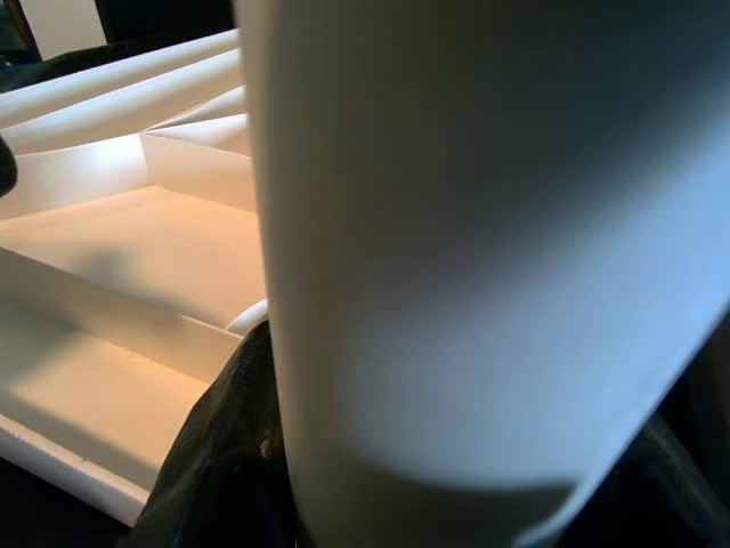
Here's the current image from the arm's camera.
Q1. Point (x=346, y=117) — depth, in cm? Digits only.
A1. 4.6

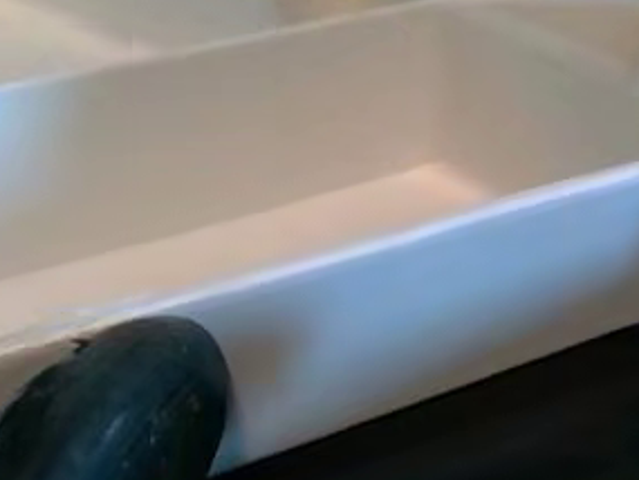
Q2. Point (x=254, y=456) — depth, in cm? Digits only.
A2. 11.2

